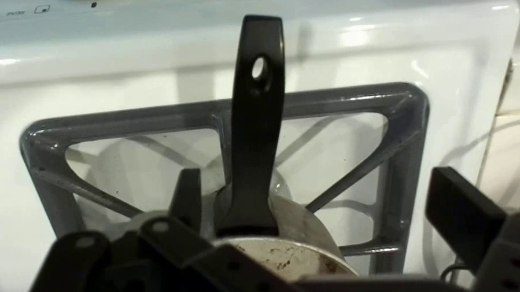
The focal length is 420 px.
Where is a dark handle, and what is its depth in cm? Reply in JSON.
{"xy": [249, 219], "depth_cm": 22.4}
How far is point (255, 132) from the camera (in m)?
0.189
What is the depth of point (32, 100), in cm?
25.9
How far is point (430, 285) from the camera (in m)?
0.094
